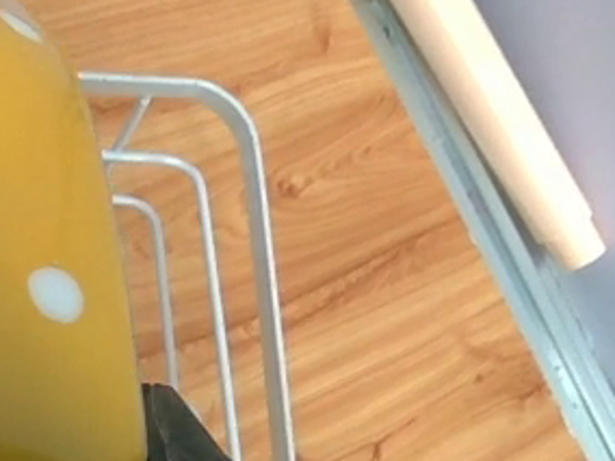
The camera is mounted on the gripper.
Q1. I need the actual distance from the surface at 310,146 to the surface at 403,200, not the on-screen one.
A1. 5.3 centimetres

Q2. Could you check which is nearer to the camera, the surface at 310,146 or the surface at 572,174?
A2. The surface at 310,146

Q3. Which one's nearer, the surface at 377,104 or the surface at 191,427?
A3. The surface at 191,427

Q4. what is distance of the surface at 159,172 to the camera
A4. 40.9 centimetres

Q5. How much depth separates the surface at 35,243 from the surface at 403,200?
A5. 37.0 centimetres

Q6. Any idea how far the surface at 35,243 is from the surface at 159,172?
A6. 31.2 centimetres

